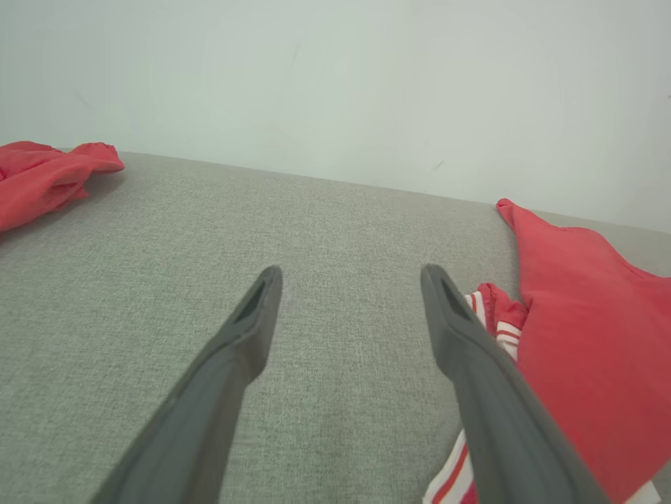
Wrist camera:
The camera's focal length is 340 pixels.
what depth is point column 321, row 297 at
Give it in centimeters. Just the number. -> 24.1
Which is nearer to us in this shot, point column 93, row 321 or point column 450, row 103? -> point column 93, row 321
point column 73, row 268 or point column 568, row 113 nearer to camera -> point column 73, row 268
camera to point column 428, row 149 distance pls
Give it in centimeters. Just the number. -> 61.4
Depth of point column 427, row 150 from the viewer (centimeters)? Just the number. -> 61.5
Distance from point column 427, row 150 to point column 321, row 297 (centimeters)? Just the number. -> 46.7
